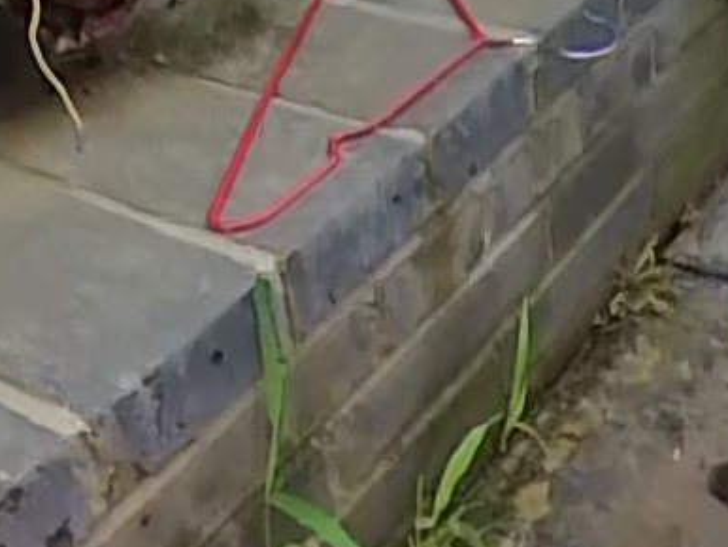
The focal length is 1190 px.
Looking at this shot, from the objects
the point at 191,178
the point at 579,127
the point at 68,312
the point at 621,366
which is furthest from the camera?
the point at 621,366

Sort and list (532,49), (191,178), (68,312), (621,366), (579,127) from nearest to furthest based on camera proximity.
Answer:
(68,312), (191,178), (532,49), (579,127), (621,366)

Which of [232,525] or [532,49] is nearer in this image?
[232,525]

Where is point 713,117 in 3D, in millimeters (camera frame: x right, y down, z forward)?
(298, -133, 1000)

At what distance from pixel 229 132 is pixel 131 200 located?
0.070m

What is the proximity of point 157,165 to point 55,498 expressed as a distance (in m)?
0.213

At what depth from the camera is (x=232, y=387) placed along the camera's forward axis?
55.1 cm

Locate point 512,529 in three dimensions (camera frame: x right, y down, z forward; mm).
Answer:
(95, 165, 767)

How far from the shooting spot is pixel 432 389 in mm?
713

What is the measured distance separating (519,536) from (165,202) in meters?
0.328

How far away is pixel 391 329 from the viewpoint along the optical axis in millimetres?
657

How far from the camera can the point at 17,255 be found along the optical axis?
0.568 meters

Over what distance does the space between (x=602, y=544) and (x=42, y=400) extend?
15.88 inches

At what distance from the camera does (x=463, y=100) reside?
2.143 feet

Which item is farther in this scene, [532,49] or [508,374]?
[508,374]

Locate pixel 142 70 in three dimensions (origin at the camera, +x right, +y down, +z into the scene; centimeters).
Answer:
(-13.1, -12.0, 71.3)

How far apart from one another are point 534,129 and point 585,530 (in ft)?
0.853

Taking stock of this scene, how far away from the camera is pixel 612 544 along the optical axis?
2.475ft

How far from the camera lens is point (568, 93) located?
749 millimetres

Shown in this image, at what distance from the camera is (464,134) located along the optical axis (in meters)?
0.656

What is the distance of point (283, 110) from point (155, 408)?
0.215 metres

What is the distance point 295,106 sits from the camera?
2.171ft

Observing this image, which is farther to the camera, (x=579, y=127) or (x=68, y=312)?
(x=579, y=127)
